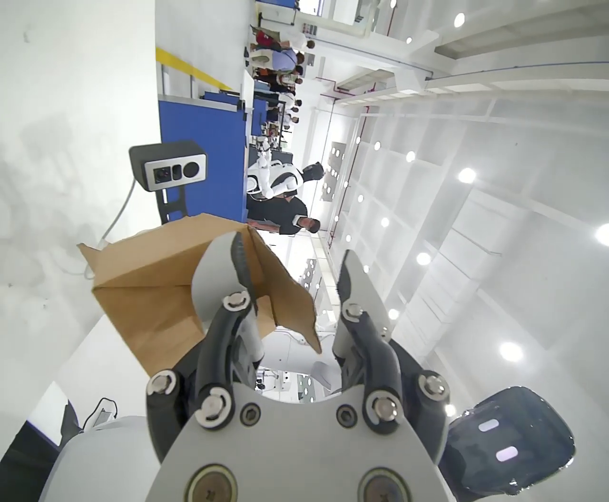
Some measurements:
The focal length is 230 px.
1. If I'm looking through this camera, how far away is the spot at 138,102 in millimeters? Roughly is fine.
383
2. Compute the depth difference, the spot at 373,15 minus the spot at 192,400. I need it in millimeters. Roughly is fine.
4768
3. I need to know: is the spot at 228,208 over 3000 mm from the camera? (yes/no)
no
